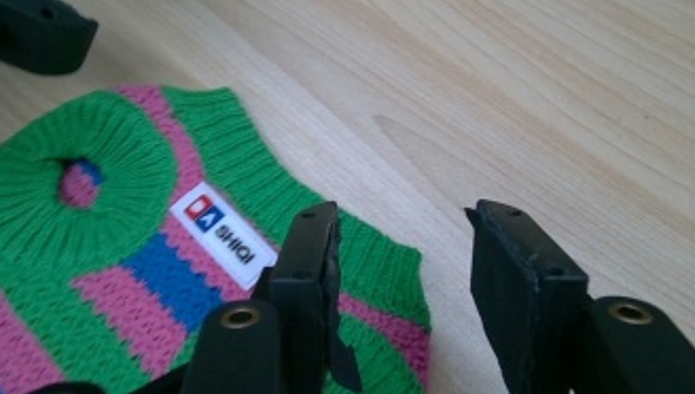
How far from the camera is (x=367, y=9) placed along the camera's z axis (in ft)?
0.648

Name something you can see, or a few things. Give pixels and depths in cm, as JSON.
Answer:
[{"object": "white label", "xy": [223, 229], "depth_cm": 14.4}]

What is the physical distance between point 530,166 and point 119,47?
0.556 ft

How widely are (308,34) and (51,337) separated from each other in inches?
5.51

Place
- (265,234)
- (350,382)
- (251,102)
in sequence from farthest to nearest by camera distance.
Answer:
1. (251,102)
2. (265,234)
3. (350,382)

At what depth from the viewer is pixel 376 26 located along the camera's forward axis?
0.632 feet

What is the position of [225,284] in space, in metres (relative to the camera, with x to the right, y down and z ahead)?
(-0.036, 0.026, 0.137)

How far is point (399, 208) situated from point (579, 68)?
0.095 m

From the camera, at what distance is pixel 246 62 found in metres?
0.187

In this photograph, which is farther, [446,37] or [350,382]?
[446,37]

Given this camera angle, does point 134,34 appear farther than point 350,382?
Yes

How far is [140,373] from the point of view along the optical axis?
127 millimetres

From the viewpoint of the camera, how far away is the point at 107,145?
161 millimetres

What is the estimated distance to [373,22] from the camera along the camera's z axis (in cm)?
19.4

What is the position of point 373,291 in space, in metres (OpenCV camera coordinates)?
(0.008, 0.027, 0.133)

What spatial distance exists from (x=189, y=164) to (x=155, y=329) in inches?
2.14

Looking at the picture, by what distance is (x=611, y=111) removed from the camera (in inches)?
6.64

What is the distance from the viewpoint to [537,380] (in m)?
0.072
